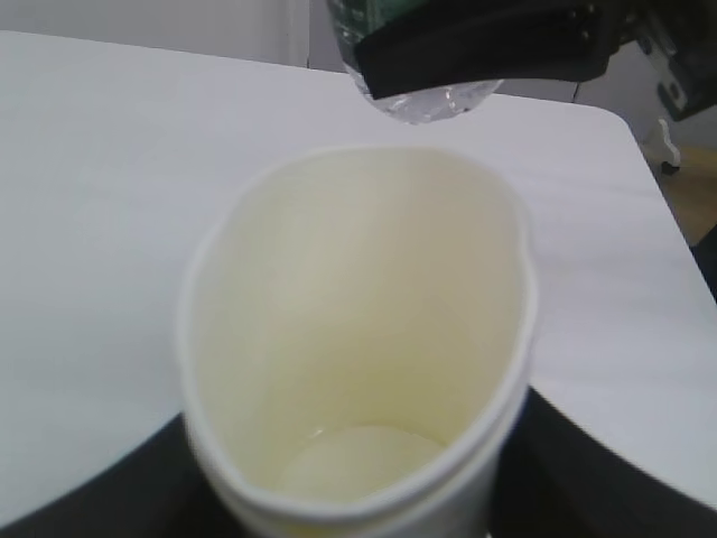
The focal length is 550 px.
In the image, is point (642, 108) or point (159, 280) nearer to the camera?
point (159, 280)

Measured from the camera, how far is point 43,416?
8.08 inches

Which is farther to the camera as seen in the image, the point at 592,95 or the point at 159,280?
the point at 592,95

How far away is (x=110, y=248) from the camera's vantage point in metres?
0.281

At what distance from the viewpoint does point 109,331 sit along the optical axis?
0.239 meters

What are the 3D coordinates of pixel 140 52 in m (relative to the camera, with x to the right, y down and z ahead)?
(-0.190, -0.173, 0.485)

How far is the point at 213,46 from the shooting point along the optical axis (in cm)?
96.1

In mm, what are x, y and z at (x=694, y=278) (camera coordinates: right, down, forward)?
(179, 15, 297)

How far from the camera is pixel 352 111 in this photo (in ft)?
1.397

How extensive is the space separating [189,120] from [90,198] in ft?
0.357

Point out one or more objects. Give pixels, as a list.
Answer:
- bottle (430, 100)
- cup (359, 359)

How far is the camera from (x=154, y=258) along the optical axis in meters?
0.277

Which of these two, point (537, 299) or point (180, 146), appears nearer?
point (537, 299)

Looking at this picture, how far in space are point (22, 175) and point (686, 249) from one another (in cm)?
38.5

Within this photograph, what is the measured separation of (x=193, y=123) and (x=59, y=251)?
149 mm

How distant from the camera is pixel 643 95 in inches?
61.05

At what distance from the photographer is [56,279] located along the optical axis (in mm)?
261

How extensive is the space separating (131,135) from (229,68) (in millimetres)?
133
